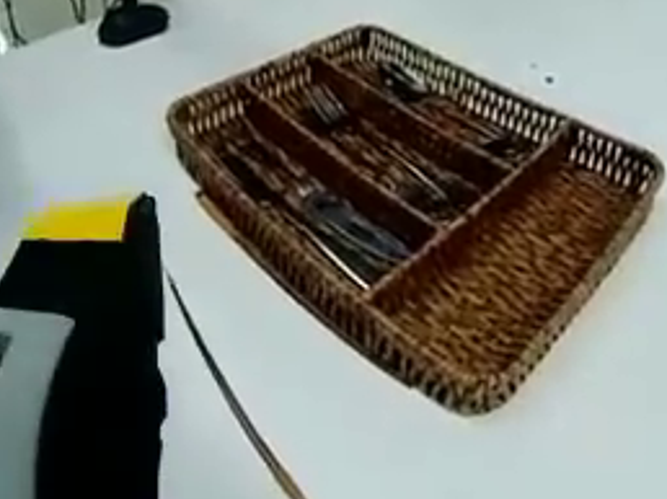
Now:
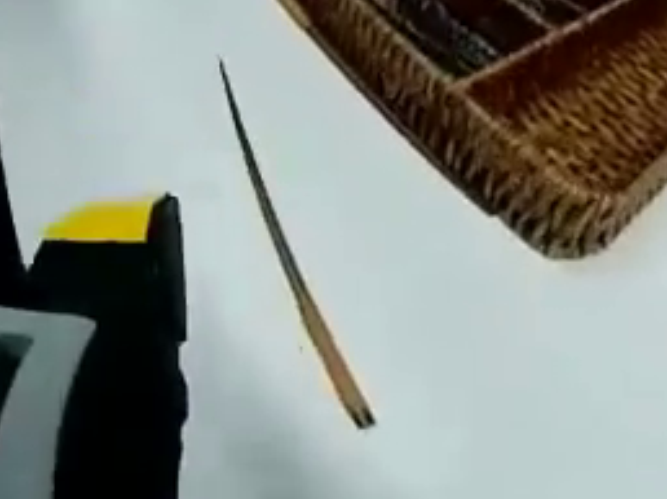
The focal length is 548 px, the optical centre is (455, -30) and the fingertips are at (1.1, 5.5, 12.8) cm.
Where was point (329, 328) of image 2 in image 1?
[296, 483]
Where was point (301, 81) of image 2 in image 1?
[235, 282]
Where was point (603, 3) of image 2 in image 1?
[485, 192]
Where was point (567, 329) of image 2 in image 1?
[484, 468]
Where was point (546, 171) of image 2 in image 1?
[443, 363]
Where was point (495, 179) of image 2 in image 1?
[406, 363]
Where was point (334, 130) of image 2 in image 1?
[271, 327]
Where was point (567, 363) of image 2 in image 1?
[488, 493]
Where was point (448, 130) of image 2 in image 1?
[363, 326]
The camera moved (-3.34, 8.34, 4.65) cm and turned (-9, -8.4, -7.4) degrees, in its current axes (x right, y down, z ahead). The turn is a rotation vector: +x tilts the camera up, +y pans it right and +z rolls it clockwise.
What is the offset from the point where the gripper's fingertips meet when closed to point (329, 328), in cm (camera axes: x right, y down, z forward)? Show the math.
Match in image 1: (296, 483)
Lens distortion: too large to triangulate
Estimated depth ≈ 18.7 cm
Right of the camera ≈ -5.2 cm
Down from the camera ≈ 14.9 cm
Offset = (right, down, depth) − fingertips = (-5.2, 14.9, 18.7) − (1.1, 5.5, 12.8) = (-6.3, 9.4, 5.9) cm
Would closing now pinch that exact spot? no
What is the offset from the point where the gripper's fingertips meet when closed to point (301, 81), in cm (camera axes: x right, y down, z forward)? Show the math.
Match in image 1: (235, 282)
Lens distortion: too large to triangulate
Estimated depth ≈ 31.4 cm
Right of the camera ≈ -9.3 cm
Down from the camera ≈ 6.7 cm
Offset = (right, down, depth) − fingertips = (-9.3, 6.7, 31.4) − (1.1, 5.5, 12.8) = (-10.4, 1.2, 18.6) cm
Would closing now pinch that exact spot? no
